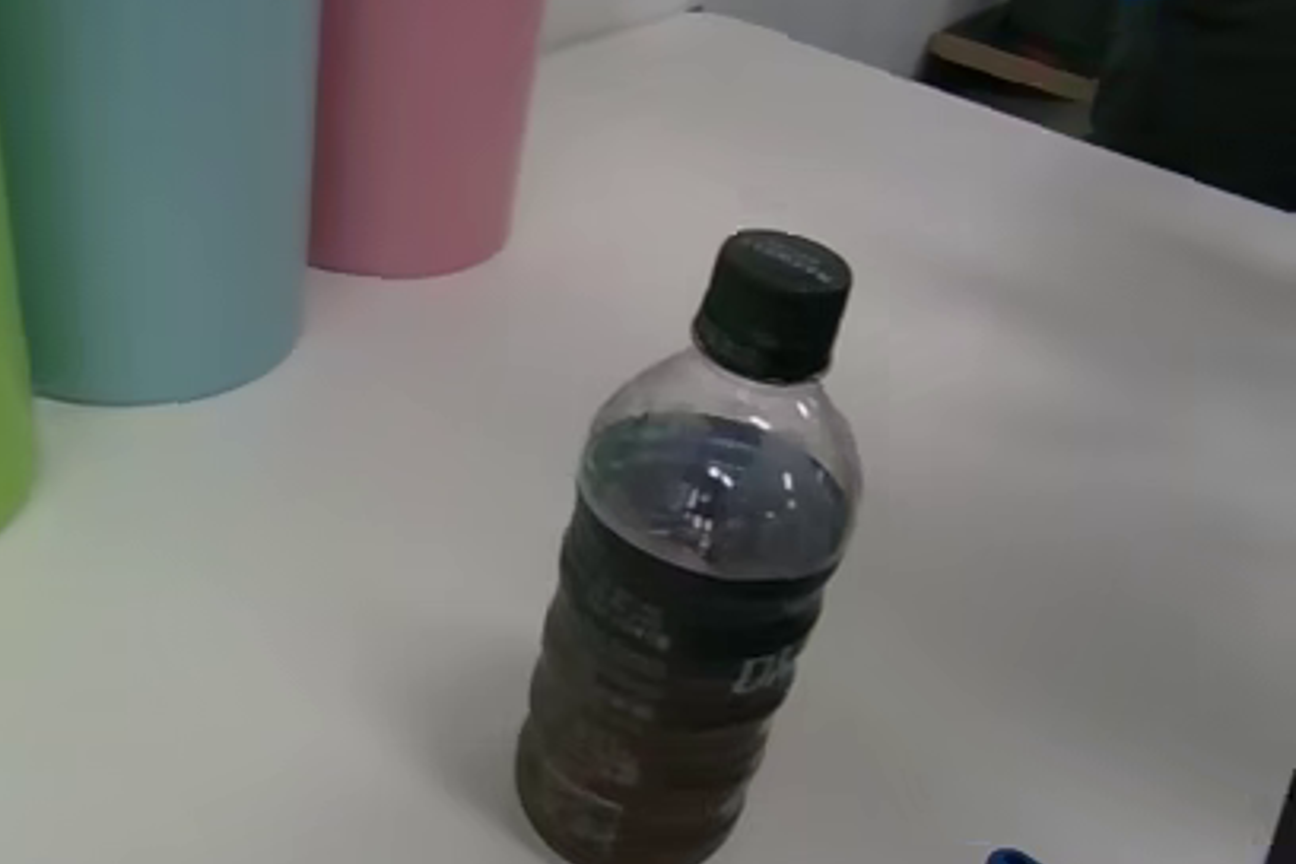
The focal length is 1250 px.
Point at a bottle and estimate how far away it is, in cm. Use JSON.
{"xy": [700, 544], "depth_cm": 28.0}
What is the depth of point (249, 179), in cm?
47.4
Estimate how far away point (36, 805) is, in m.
0.35
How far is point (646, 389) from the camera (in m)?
0.29
